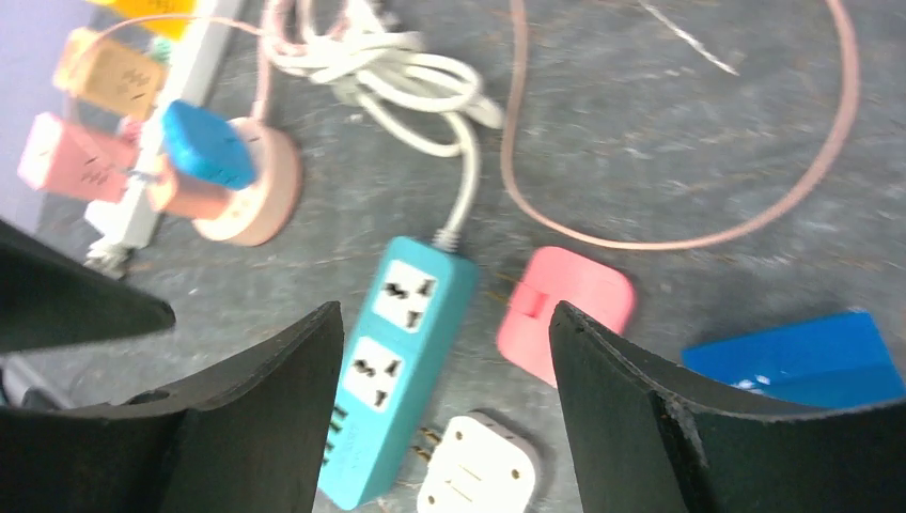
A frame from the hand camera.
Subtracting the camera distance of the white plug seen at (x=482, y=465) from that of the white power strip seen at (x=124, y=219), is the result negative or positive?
positive

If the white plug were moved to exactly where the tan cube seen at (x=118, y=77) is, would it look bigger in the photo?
no

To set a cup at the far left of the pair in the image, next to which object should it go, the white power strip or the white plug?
the white power strip

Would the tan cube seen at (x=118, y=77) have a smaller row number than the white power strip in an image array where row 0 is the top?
yes

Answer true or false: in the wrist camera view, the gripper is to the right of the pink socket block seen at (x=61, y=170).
true

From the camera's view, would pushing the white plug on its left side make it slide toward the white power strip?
no

